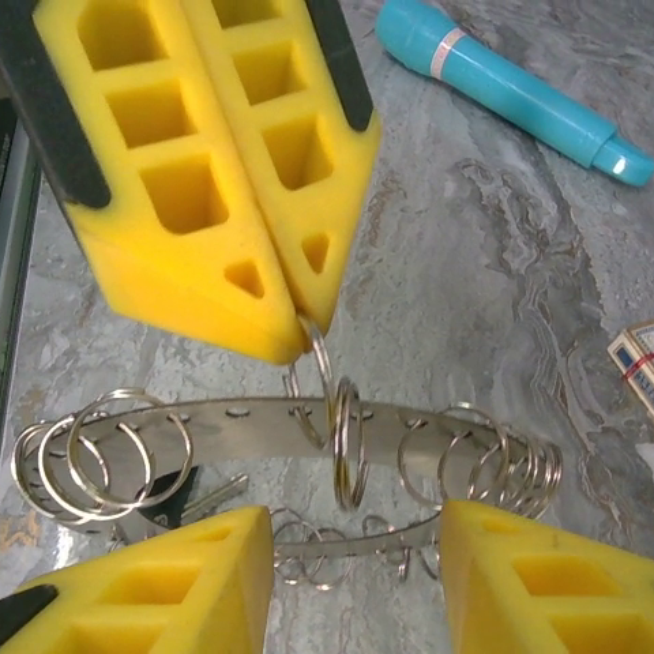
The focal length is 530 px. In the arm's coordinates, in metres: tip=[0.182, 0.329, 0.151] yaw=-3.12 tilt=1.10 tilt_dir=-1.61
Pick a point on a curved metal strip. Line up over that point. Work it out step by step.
Curved metal strip: pixel (240, 423)
Where the gripper would land: (318, 636)
Error right in the picture ≈ -0.022 m
Error up in the picture ≈ 0.018 m
Picture right, in the arm's axes = (cos(yaw), sin(yaw)) = (cos(-3.12), sin(-3.12)) = (-1.000, -0.022)
Picture up, in the arm's axes = (-sin(yaw), cos(yaw)) = (0.022, -1.000)
Move = error right · picture right + error up · picture up = -0.022 · (-1.000, -0.022) + 0.018 · (0.022, -1.000) = (0.022, -0.018) m
Goal = tip + move = (0.182, 0.329) + (0.022, -0.018) = (0.204, 0.311) m
Length of the move = √(0.022² + (-0.018)²) = 0.028 m
Lined up before the move (within 0.02 m)? 0.028 ≥ 0.02, so no
